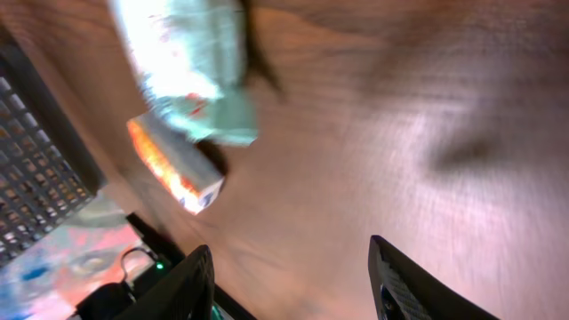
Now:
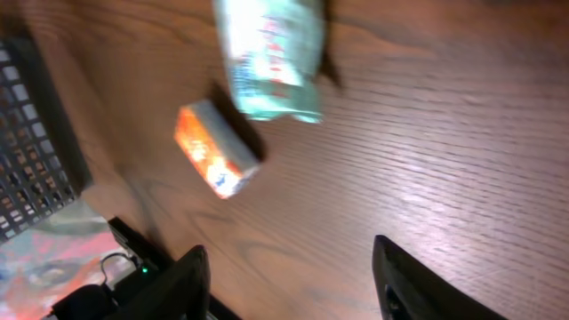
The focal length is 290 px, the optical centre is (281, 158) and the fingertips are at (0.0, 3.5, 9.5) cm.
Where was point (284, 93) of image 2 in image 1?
[205, 111]
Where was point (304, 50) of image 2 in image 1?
[214, 52]
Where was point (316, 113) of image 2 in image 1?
[248, 130]
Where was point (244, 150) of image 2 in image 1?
[204, 163]
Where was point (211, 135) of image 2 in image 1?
[161, 150]
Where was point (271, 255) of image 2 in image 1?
[259, 262]
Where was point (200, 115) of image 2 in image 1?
[147, 128]
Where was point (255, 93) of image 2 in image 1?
[172, 114]
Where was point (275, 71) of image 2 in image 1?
[186, 83]
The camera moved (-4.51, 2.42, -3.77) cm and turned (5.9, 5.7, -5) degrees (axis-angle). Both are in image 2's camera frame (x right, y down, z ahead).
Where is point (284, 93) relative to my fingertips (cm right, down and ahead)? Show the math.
Same point in image 1: (205, 111)
Lens distortion: small
With the camera's turn undone = (205, 111) rotated by (-5.9, -5.7, 5) degrees = (178, 132)
Disparity in x = 178 - 284 = -106 px
Pixels from centre = 178 - 281 = -103 px
Depth = (focal length × move right - pixels from centre × move ahead) / disparity = (290 × (-4.51) - (-103) × (-3.77)) / (-106) = (-1307.9 - 388.31) / (-106) = -1696.21 / (-106) = 16.0 cm
Right of the camera = (x - centre x) × depth / focal length = (284 - 281) × 16.0 / 290 = 0.2 cm
Down from the camera = (y - centre y) × depth / focal length = (93 - 158) × 16.0 / 290 = -3.6 cm
Offset = (right, down, depth) - fingertips = (0.2, -3.6, 16.0) - (0.0, 3.5, 9.5) = (0.2, -7.1, 6.5) cm
Between the fingers? no
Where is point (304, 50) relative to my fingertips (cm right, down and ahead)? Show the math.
Same point in image 1: (214, 52)
Lens distortion: small
With the camera's turn undone = (214, 52) rotated by (-5.9, -5.7, 5) degrees = (194, 76)
Disparity in x = 194 - 304 = -110 px
Pixels from centre = 194 - 281 = -87 px
Depth = (focal length × move right - pixels from centre × move ahead) / disparity = (290 × (-4.51) - (-87) × (-3.77)) / (-110) = (-1307.9 - 327.99) / (-110) = -1635.89 / (-110) = 14.9 cm
Right of the camera = (x - centre x) × depth / focal length = (304 - 281) × 14.9 / 290 = 1.2 cm
Down from the camera = (y - centre y) × depth / focal length = (50 - 158) × 14.9 / 290 = -5.5 cm
Offset = (right, down, depth) - fingertips = (1.2, -5.5, 14.9) - (0.0, 3.5, 9.5) = (1.2, -9.0, 5.4) cm
Between the fingers? no
